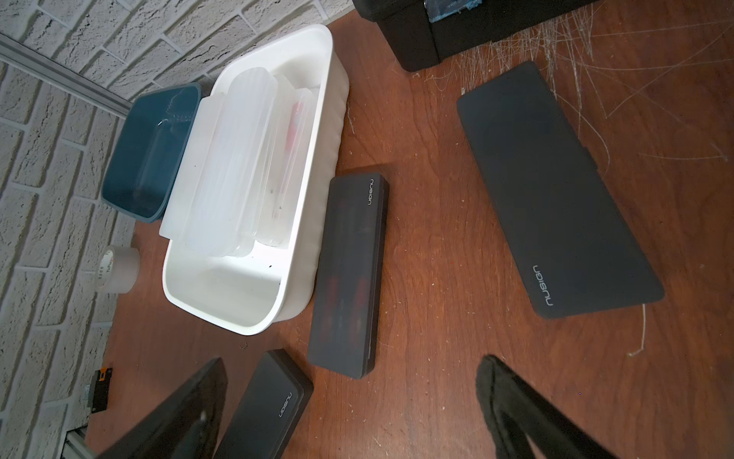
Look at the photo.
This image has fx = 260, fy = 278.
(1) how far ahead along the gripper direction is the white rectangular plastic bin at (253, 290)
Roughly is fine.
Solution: 22cm.
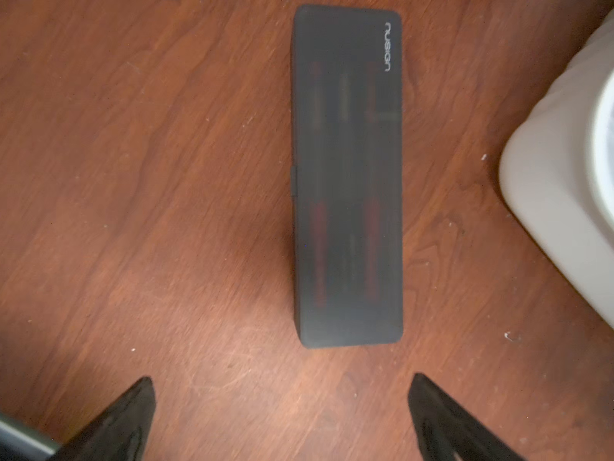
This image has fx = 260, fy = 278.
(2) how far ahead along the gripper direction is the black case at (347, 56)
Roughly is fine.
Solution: 14cm.
